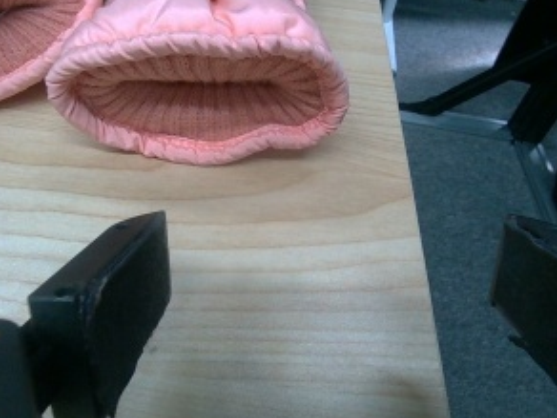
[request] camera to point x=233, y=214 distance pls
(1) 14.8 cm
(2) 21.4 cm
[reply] 1
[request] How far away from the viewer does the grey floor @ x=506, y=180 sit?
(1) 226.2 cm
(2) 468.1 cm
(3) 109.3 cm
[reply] 3
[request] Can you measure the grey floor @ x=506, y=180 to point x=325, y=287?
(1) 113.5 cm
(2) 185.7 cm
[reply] 1
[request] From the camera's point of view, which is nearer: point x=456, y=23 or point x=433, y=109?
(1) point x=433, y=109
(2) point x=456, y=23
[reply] 1
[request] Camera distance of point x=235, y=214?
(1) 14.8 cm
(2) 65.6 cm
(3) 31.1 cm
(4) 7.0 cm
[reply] 1
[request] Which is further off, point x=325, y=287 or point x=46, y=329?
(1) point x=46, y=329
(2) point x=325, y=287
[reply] 2
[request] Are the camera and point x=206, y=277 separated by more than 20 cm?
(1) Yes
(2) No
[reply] 2
